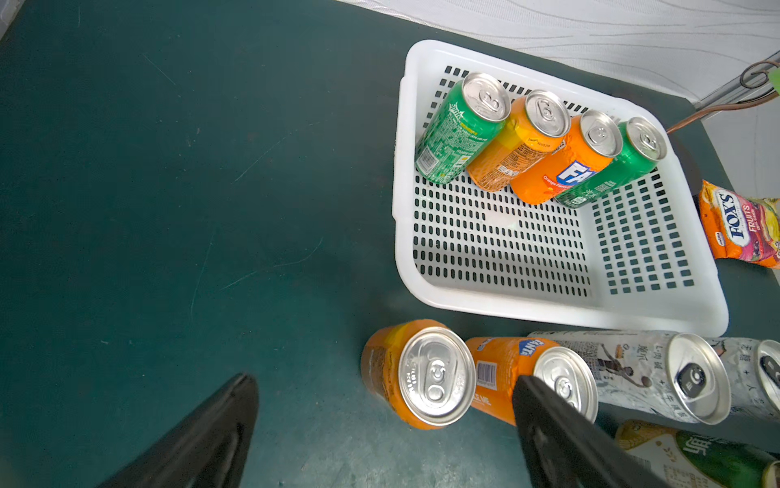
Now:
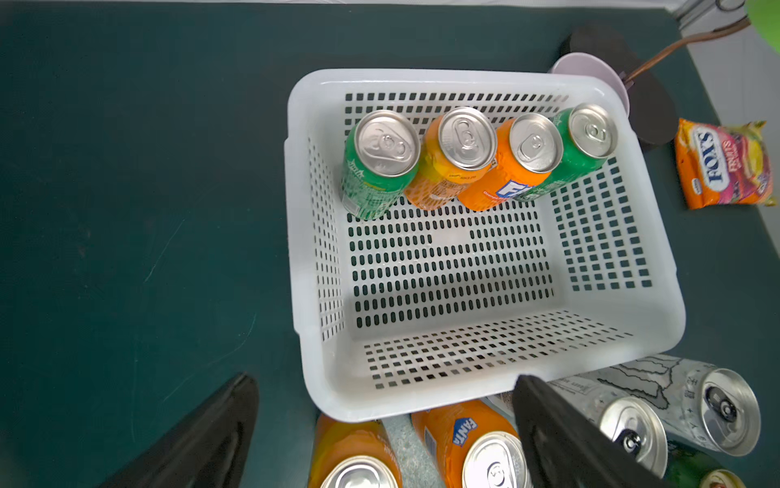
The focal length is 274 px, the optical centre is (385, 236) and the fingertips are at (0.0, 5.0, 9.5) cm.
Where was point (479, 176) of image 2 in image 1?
[551, 147]
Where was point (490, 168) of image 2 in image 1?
[560, 146]
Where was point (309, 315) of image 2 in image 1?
[407, 206]
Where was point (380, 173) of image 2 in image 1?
[479, 114]
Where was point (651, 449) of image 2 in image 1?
[715, 389]
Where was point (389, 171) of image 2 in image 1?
[486, 115]
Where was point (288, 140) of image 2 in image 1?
[404, 78]
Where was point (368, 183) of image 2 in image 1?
[464, 124]
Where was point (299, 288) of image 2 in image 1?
[401, 180]
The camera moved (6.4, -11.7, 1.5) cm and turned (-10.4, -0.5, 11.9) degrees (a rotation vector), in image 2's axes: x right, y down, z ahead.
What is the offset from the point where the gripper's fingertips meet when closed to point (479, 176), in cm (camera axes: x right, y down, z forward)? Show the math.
Match in image 1: (551, 147)
Lens distortion: small
With the camera's turn undone = (551, 147) rotated by (10.4, 0.5, -11.9) degrees = (540, 50)
Disparity in y = 50 - 176 = -126 px
Pixels from centre = 50 - 236 = -186 px
Depth = (focal length × move down - pixels from centre × move ahead) / disparity = (274 × (-11.7) - (-186) × 1.5) / (-126) = (-3205.8 - (-279)) / (-126) = -2926.8 / (-126) = 23.2 cm
Right of the camera ≈ 8.0 cm
Down from the camera ≈ -4.8 cm
From the fingertips = (right, down, depth) - fingertips = (8.0, -4.8, 23.2) - (0.0, 5.0, 9.5) = (8.0, -9.8, 13.7) cm
Would closing now pinch that exact spot? no
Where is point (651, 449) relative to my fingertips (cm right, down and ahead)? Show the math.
Match in image 1: (715, 389)
Lens distortion: small
With the camera's turn undone = (715, 389) rotated by (10.4, 0.5, -11.9) degrees = (720, 265)
Disparity in y = 265 - 449 = -184 px
Pixels from centre = 265 - 236 = 29 px
Depth = (focal length × move down - pixels from centre × move ahead) / disparity = (274 × (-11.7) - 29 × 1.5) / (-184) = (-3205.8 - 43.5) / (-184) = -3249.3 / (-184) = 17.7 cm
Right of the camera ≈ 17.3 cm
Down from the camera ≈ 13.0 cm
From the fingertips = (right, down, depth) - fingertips = (17.3, 13.0, 17.7) - (0.0, 5.0, 9.5) = (17.3, 8.0, 8.2) cm
Would closing now pinch that exact spot? no
